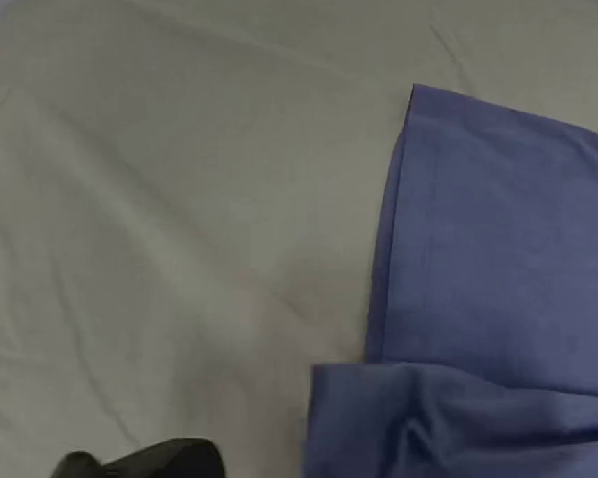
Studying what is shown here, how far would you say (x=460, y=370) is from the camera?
14.2 cm

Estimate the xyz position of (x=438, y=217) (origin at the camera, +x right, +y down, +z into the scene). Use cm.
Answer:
(7.2, -1.2, 19.6)

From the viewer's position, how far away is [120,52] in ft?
1.09

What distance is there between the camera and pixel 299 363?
0.16 metres

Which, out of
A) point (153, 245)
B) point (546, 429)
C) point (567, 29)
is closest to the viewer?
point (546, 429)

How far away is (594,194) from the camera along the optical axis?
20.0cm

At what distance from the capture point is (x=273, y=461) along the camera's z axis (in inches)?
5.40

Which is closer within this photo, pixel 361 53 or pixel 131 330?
pixel 131 330

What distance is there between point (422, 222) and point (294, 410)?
0.11 m

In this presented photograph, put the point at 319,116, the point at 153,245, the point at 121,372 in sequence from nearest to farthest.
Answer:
the point at 121,372
the point at 153,245
the point at 319,116

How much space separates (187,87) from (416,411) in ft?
0.86

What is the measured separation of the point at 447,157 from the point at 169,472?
0.21 meters

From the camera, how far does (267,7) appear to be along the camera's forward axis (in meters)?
0.37

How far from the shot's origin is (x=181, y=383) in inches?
6.24

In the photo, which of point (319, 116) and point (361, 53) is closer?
point (319, 116)

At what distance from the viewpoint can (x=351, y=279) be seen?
0.18 metres

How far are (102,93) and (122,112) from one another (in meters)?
0.04

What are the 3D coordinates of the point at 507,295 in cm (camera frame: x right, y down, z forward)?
(9.7, 2.6, 16.6)

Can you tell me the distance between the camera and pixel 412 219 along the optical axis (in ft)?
0.64

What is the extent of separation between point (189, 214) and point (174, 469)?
150 millimetres

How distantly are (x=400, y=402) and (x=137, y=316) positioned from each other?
4.87 inches

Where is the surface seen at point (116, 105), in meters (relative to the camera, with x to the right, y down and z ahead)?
(-0.144, -0.099, 0.278)

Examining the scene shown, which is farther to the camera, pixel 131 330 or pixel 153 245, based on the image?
pixel 153 245
